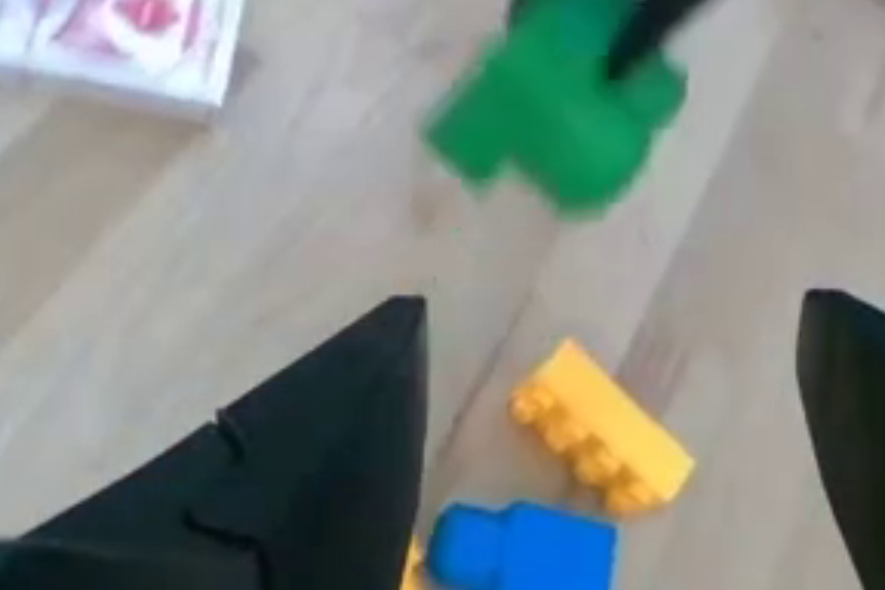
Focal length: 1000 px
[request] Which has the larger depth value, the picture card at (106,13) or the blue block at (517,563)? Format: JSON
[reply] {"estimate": "picture card"}
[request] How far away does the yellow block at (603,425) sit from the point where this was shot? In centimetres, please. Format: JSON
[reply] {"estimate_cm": 35.2}
